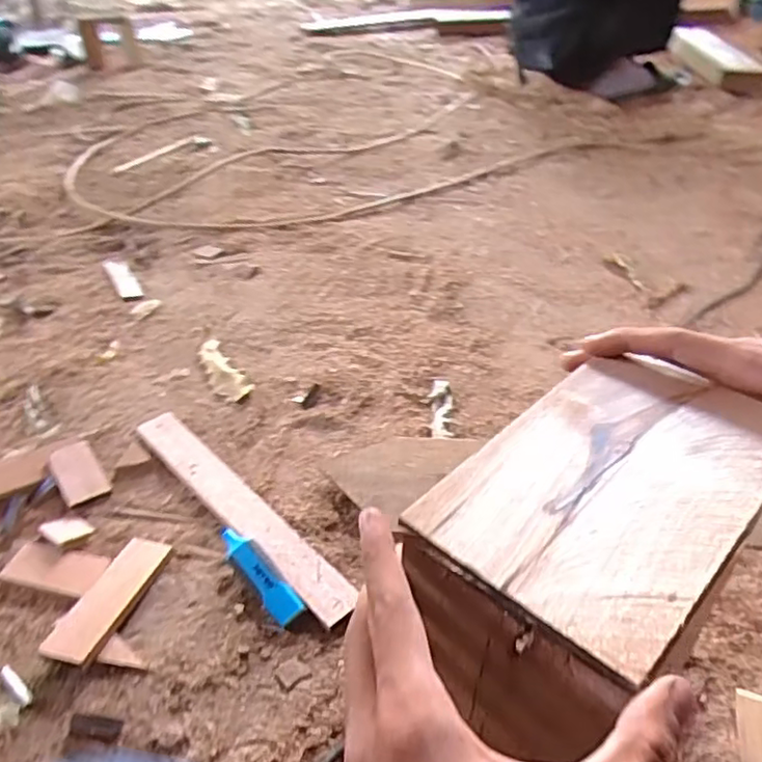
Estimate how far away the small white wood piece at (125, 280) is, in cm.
98.8
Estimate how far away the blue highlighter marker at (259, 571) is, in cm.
52.7
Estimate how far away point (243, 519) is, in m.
0.58
